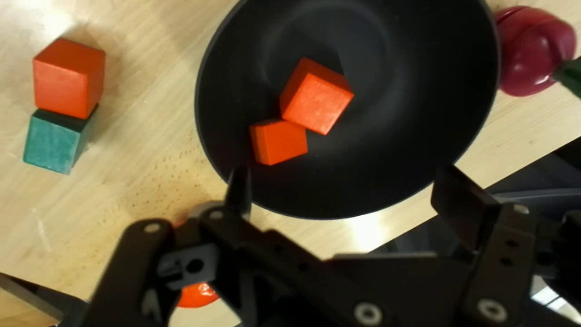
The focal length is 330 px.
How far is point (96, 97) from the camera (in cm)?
22.1
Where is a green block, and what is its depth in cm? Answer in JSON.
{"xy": [59, 132], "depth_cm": 20.9}
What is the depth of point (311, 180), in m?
0.246
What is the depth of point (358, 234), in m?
0.365
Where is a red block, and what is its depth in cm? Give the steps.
Position in the image: (317, 94)
Opposite edges: (302, 125), (330, 69)
Size in the image = √((330 - 302)² + (125 - 69)²) = 63 px
True size ≈ 4.2 cm
Depth = focal length · true size / size in the image = 330 · 4.2 / 63 = 22.0 cm
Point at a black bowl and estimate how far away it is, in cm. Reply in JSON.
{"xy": [410, 48], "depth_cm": 21.5}
